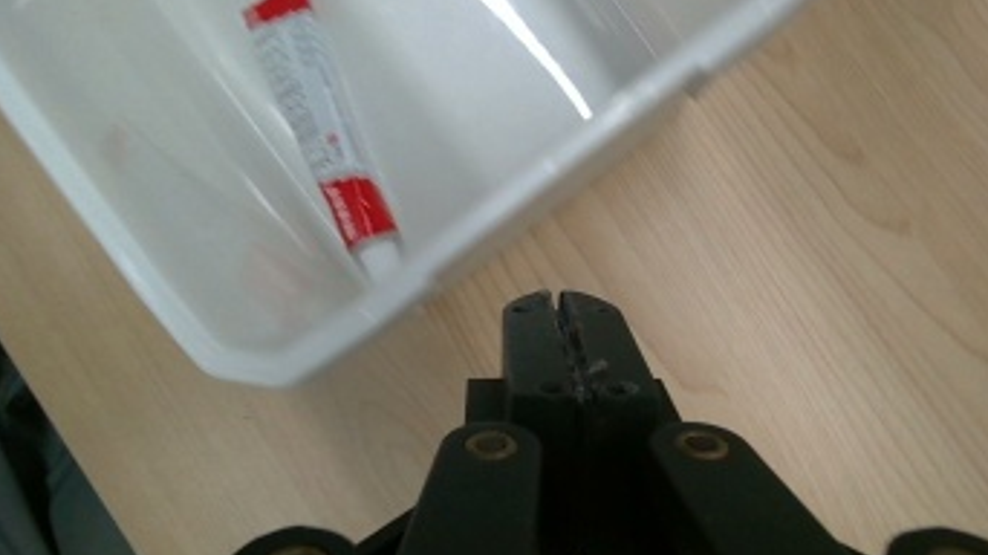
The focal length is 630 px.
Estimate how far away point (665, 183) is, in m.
0.251
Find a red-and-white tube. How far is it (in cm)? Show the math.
Position in the image: (322, 125)
Edges: (297, 141), (351, 120)
Apparent span = √((351 − 297)² + (141 − 120)²) = 58 px
True span ≈ 2.4 cm
Distance = focal length × true span / apparent span = 630 × 2.4 / 58 = 26.1 cm
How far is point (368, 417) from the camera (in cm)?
26.5
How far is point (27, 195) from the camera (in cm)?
27.3
